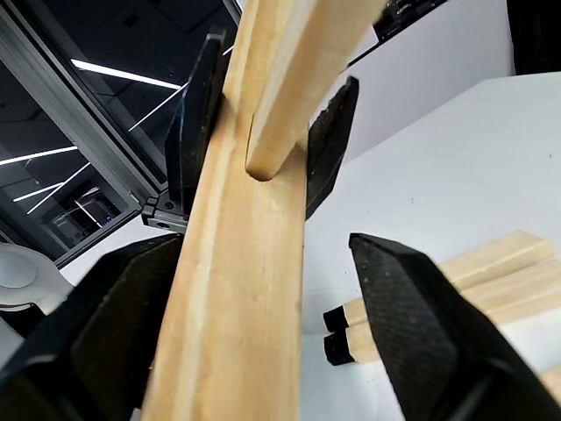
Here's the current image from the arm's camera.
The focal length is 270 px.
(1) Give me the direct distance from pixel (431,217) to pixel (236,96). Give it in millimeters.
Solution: Roughly 386 millimeters
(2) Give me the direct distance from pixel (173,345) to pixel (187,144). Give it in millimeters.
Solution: Roughly 71 millimeters
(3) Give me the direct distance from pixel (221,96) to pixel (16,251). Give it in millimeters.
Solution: Roughly 292 millimeters
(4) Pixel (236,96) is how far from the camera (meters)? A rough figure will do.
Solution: Roughly 0.10 meters
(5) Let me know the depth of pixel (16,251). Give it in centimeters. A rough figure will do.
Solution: Roughly 26 centimeters
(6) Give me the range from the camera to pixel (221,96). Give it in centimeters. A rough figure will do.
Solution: Roughly 11 centimeters
